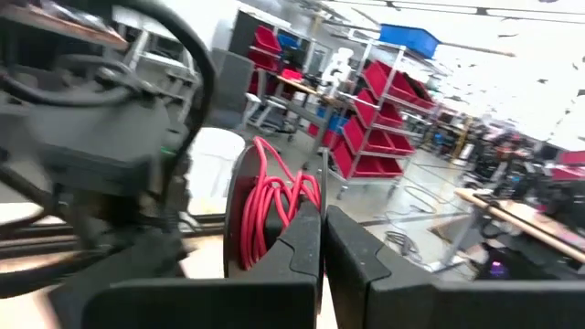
**Okay, the spot at column 138, row 51 versus the spot at column 33, row 261: which one's closer to the camera?**
The spot at column 33, row 261.

**Please tell me the depth of the spot at column 349, row 175 as seen from the camera. No need to be exact.**
3.4 m.

**Range to the spot at column 508, row 103? No need to be exact.**
5.1 m.

